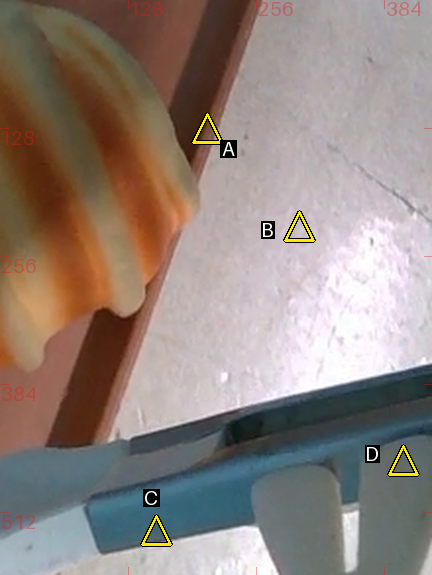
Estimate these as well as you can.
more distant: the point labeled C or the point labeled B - The point labeled B.
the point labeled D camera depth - 7.5 cm.
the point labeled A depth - 16.8 cm.
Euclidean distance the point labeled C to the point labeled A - 10.3 cm.
